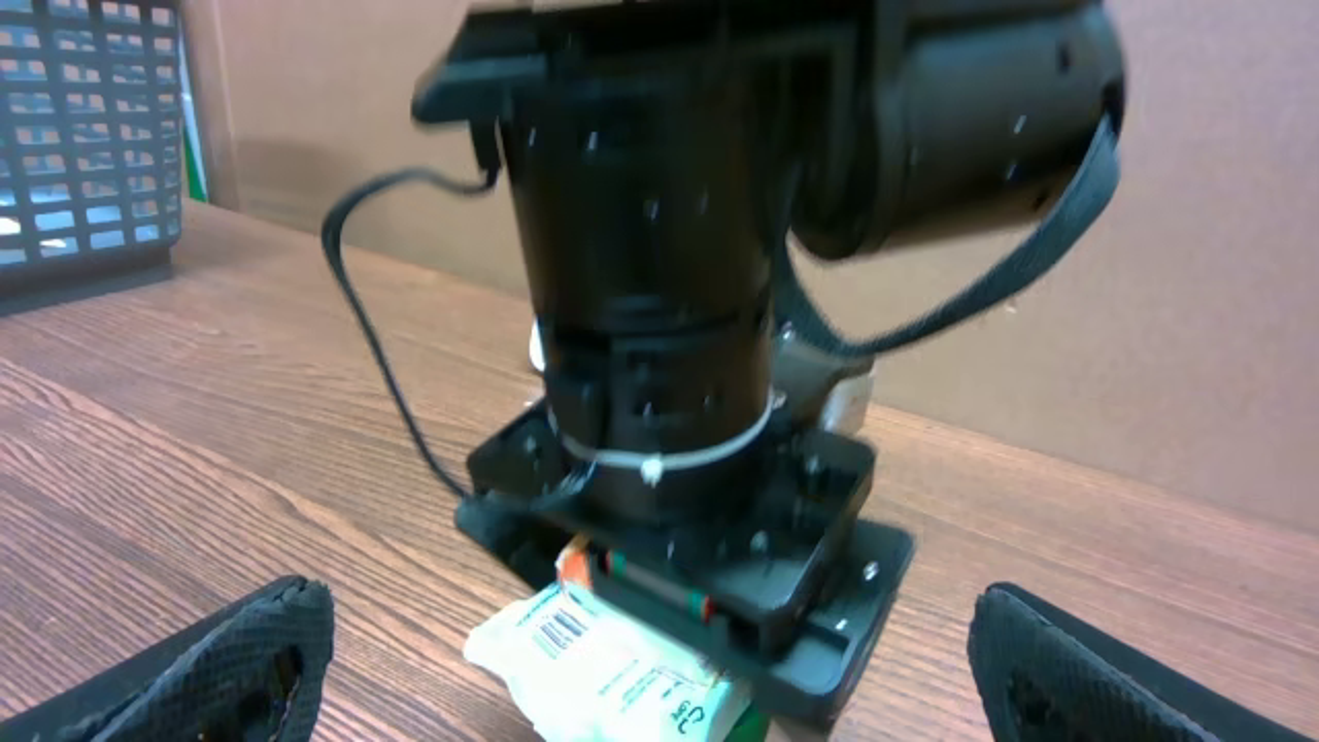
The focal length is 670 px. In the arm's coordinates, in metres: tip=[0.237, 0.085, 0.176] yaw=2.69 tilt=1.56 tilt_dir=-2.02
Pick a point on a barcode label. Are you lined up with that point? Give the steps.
Barcode label: at (561, 629)
Spot straight below the gripper: below the picture
Gap right in the picture ~ -0.016 m
Gap up in the picture ~ 0.074 m
Picture right, in the arm's axes = (cos(yaw), sin(yaw)) = (cos(2.69), sin(2.69)) = (-0.900, 0.436)
Picture up, in the arm's axes = (-sin(yaw), cos(yaw)) = (-0.436, -0.900)
Move = gap right * picture right + gap up * picture up = -0.016 * (-0.900, 0.436) + 0.074 * (-0.436, -0.900) = (-0.018, -0.074) m
Goal = tip + move = (0.237, 0.085) + (-0.018, -0.074) = (0.219, 0.011) m
Length of the move = sqrt((-0.018)**2 + (-0.074)**2) = 0.076 m
Lined up (within 0.02 m)? 0.076 >= 0.02, so no
